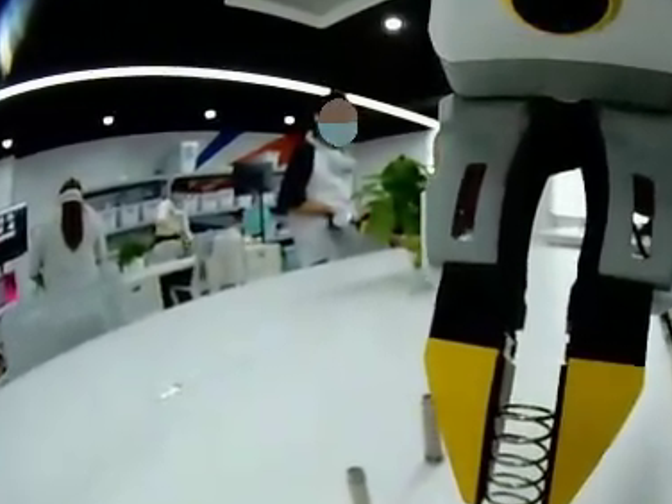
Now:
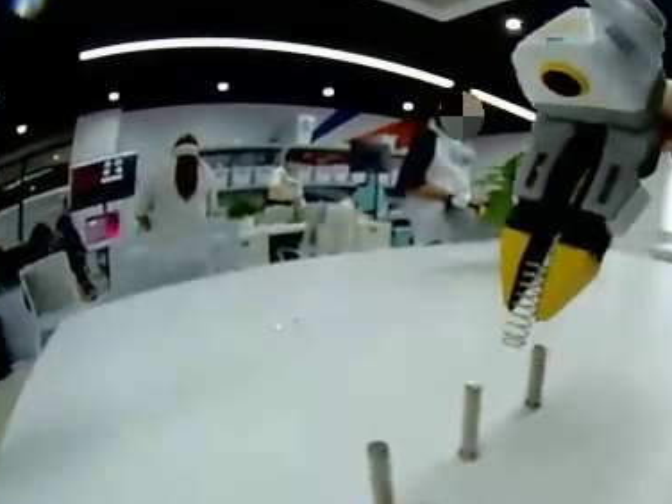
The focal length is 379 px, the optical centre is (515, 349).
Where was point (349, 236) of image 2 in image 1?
[237, 266]
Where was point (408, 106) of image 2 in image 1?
[289, 120]
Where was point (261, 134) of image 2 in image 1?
[147, 167]
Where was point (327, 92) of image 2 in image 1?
[210, 114]
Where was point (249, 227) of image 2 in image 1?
[139, 270]
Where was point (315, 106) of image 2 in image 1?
[198, 130]
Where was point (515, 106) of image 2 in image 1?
[393, 107]
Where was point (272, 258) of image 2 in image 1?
[166, 301]
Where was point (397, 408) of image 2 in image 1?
[287, 486]
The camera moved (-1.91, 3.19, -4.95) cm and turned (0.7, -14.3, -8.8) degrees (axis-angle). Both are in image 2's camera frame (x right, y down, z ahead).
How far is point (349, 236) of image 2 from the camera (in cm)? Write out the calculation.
Match in image 1: (237, 266)
Lens distortion: too large to triangulate
Depth ≈ 272.1 cm
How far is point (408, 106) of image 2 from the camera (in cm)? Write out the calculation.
Match in image 1: (289, 120)
Lens distortion: too large to triangulate
Depth ≈ 446.2 cm
